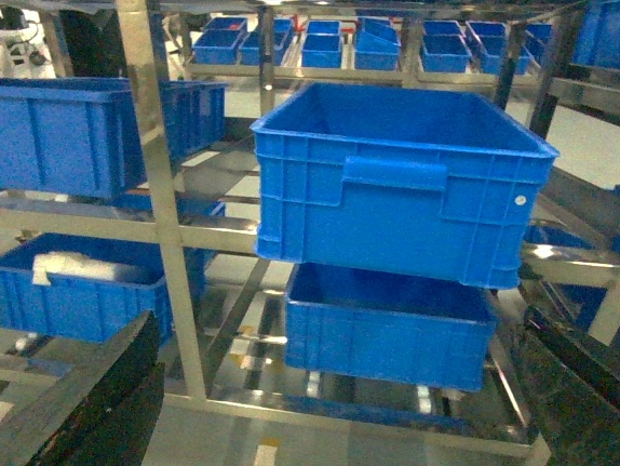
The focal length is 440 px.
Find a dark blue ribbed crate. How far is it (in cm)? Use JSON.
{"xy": [49, 135], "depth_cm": 69.0}
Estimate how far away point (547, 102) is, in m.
1.105
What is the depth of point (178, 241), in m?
0.669
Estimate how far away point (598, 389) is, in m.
0.078
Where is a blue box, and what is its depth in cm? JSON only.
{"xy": [449, 173], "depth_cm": 45.2}
